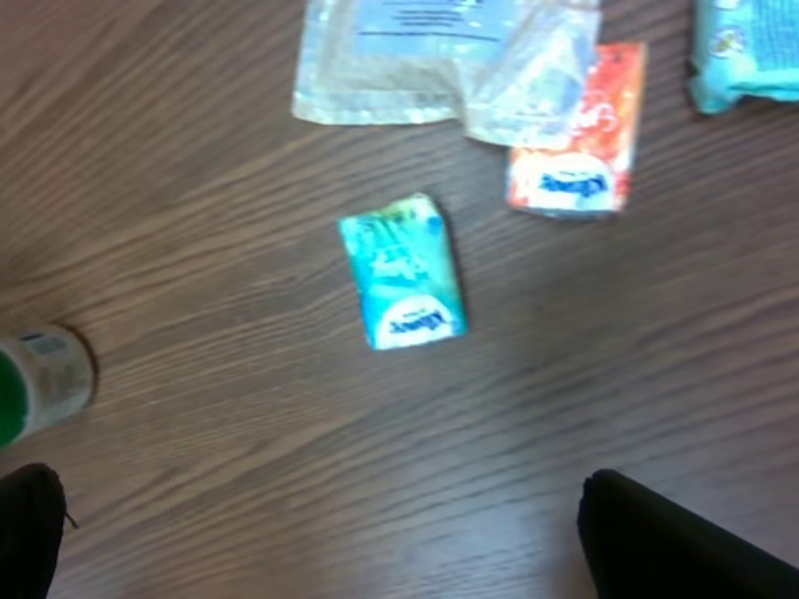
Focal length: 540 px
In a sideways sweep starting at the far right edge of the camera view, does the gripper line up with the jar @ (5, 385) after or before its current spot?
After
Suppose the wrist-camera picture is spun 180 degrees. Of the jar @ (5, 385) or the teal tissue pack @ (398, 243), which ends up closer to the image's top?
The jar
If this image were projected onto a thin translucent screen, which side of the teal tissue pack @ (398, 243) would the jar @ (5, 385) seem to be on, right or left, to someone standing behind the screen?
Right
After turning the picture upside down, would the teal tissue pack @ (398, 243) end up nearer the top edge than the jar @ (5, 385)?
No
